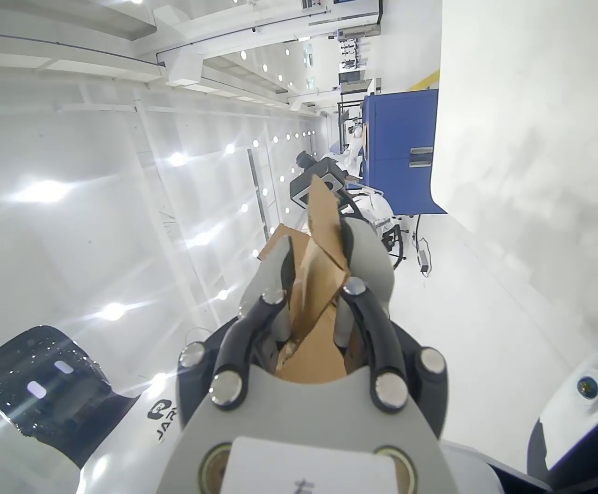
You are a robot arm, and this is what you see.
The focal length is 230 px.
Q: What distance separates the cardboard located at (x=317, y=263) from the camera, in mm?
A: About 110 millimetres.
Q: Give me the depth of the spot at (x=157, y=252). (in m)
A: Its depth is about 3.523 metres.
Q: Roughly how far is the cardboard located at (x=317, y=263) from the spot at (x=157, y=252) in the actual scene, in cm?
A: I'd say 418.2 centimetres.
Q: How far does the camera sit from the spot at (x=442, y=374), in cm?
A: Its depth is about 6.6 centimetres.
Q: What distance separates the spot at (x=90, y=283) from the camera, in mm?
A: Roughly 2717 millimetres from the viewpoint.
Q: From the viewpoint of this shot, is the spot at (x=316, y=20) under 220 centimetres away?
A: no
